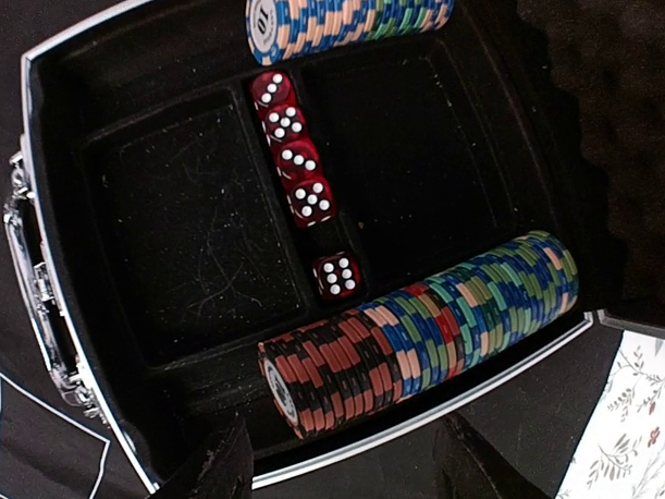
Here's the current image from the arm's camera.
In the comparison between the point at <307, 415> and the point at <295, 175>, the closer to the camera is the point at <307, 415>.
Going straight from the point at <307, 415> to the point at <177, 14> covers 16.8 centimeters.
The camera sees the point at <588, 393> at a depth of 17.5 centimeters.
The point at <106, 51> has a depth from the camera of 12.6 centimeters.
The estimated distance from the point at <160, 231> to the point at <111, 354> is 5.4 centimeters.
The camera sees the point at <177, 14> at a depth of 13.0 centimeters.
